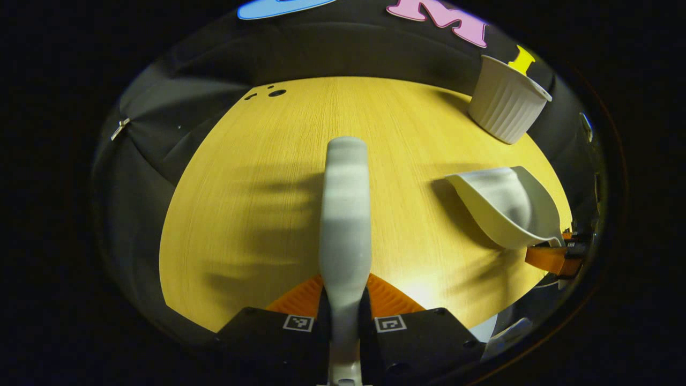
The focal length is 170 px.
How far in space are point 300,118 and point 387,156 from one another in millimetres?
200

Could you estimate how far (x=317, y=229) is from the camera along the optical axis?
7.78 inches

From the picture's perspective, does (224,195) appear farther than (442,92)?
No

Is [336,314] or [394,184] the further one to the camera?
[394,184]

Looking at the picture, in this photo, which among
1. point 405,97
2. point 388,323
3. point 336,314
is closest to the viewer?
point 388,323

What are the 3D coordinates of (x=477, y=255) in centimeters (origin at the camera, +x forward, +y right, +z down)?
(16.9, 18.7, 9.3)

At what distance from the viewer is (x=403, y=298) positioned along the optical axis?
0.091 m

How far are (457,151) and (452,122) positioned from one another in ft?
0.407

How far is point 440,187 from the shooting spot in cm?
22.5

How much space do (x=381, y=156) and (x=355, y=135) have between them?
2.70 inches

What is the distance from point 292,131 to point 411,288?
336 millimetres

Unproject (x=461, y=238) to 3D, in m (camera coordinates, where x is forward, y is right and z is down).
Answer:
(0.184, 0.160, 0.064)

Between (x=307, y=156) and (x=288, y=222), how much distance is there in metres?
0.118

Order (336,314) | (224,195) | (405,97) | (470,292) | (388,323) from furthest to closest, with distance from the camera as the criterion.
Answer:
(405,97) → (224,195) → (470,292) → (336,314) → (388,323)

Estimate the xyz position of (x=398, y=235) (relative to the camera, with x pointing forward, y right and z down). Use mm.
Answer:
(193, 66, 53)

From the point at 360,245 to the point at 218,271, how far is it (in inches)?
7.98

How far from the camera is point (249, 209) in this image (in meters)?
0.211

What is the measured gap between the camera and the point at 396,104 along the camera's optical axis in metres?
0.339

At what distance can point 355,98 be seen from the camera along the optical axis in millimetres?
349

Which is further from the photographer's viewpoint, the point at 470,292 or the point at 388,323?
the point at 470,292

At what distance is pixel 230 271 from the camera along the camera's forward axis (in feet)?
0.546

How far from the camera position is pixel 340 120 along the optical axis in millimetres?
301

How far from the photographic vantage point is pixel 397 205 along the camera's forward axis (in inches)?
8.39
